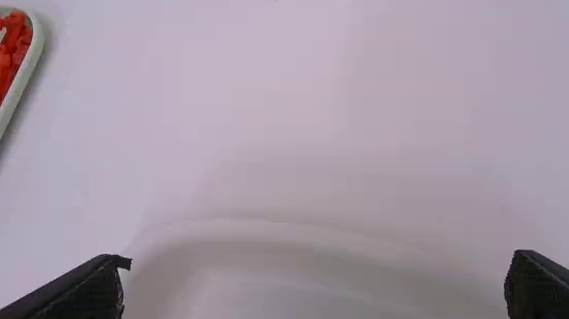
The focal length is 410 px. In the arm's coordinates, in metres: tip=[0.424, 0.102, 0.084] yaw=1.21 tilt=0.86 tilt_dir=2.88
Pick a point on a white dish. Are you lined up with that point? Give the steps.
White dish: pixel (292, 238)
Spot straight below the gripper: (347, 290)
Offset right in the picture ≈ -0.021 m
Offset up in the picture ≈ 0.020 m
Picture right, in the arm's axes = (cos(yaw), sin(yaw)) = (cos(1.21), sin(1.21)) = (0.353, 0.936)
Picture up, in the arm's axes = (-sin(yaw), cos(yaw)) = (-0.936, 0.353)
Move = offset right × picture right + offset up × picture up = -0.021 × (0.353, 0.936) + 0.020 × (-0.936, 0.353) = (-0.026, -0.013) m
New position = tip + move = (0.424, 0.102) + (-0.026, -0.013) = (0.398, 0.089) m
Length of the move = √((-0.026)² + (-0.013)²) = 0.029 m
Lined up (within 0.02 m)? 0.029 ≥ 0.02, so no
